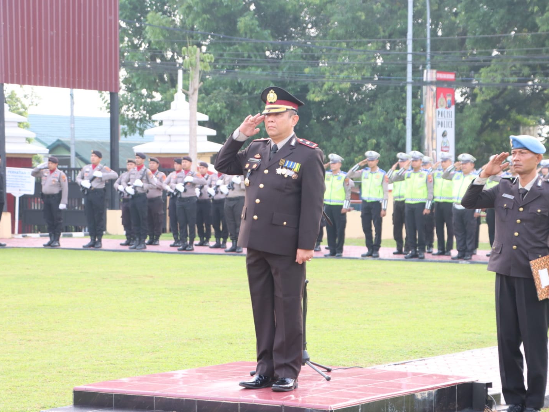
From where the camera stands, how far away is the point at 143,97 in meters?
41.9

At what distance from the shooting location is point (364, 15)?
3799cm

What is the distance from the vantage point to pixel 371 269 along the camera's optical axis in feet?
56.2

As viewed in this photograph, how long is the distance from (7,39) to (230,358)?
55.4 ft

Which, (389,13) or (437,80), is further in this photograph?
(389,13)

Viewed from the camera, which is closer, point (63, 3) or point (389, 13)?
point (63, 3)

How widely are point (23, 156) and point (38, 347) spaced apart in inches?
800

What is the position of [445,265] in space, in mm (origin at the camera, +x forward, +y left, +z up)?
(18135, -3301, -1146)

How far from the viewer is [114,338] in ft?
30.9

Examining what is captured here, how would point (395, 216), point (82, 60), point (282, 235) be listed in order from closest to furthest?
point (282, 235) < point (395, 216) < point (82, 60)

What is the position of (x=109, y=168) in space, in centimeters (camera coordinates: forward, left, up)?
(2319, 408, 93)

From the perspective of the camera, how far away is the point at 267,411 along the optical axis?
5.77 m

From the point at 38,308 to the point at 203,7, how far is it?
2960cm

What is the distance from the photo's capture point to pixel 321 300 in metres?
12.6

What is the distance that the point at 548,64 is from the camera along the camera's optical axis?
33796 mm

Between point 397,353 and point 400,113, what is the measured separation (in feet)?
100

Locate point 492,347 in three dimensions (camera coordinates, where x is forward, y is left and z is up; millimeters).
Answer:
(9059, -2100, -1367)

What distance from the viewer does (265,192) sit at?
6.32 meters

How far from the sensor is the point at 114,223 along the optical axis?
26695mm

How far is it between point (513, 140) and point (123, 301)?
6.90 m

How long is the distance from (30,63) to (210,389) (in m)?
18.8

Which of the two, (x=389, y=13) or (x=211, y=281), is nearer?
(x=211, y=281)

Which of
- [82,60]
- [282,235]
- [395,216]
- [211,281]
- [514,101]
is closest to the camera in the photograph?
[282,235]
